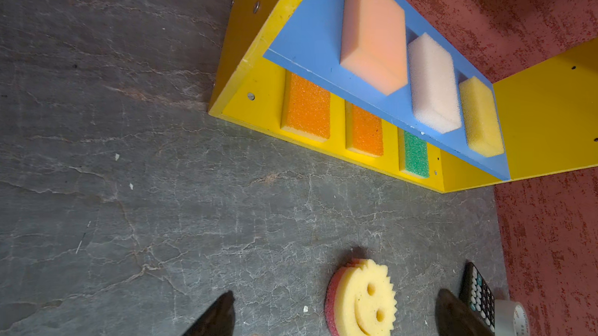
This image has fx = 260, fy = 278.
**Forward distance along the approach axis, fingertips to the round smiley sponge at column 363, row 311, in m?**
0.155 metres

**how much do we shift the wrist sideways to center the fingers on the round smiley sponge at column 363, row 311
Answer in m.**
right by 0.040 metres

